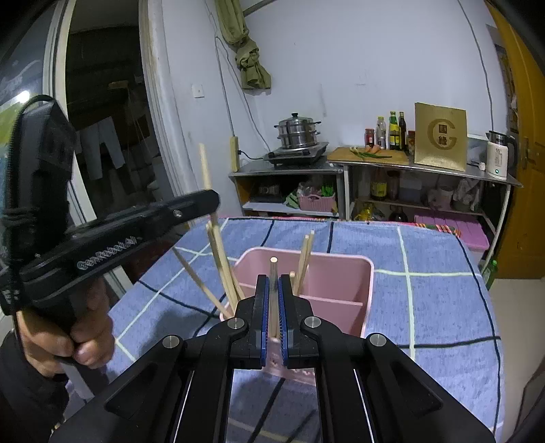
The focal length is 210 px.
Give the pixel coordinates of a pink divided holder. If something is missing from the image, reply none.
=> (x=341, y=261)
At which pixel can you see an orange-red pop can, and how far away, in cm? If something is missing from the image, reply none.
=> none
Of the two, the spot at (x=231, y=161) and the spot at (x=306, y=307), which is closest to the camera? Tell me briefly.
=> That's the spot at (x=306, y=307).
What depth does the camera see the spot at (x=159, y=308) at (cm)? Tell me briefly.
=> It's 36.7 centimetres away.
